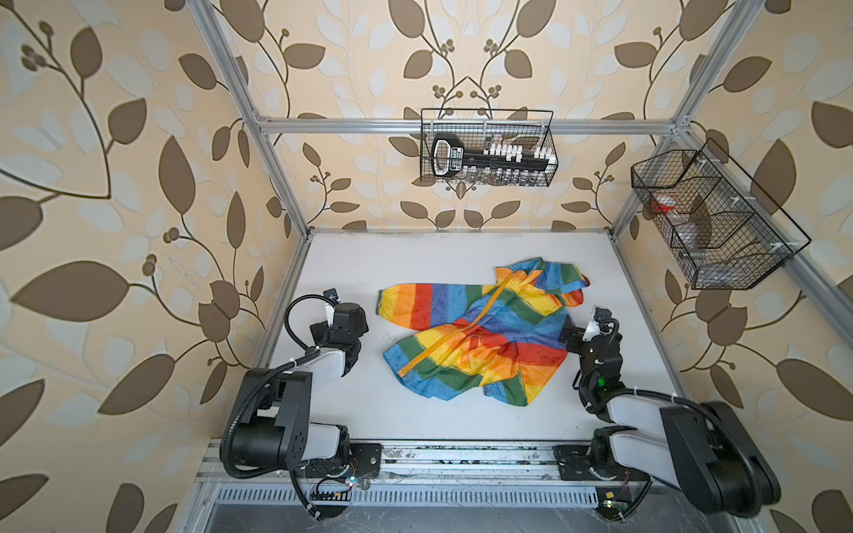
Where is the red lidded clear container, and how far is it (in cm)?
(663, 204), 81.9 cm
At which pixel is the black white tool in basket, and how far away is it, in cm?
(449, 157), 84.9 cm
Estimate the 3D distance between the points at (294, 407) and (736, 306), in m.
0.953
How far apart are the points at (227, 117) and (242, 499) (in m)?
0.922
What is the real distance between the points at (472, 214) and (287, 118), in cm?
66.4
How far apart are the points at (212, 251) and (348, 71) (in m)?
0.559
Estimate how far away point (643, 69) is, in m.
0.828
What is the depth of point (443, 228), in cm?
126.3
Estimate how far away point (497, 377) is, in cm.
85.4
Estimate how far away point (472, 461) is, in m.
0.762
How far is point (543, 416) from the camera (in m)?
0.821
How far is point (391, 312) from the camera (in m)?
0.992
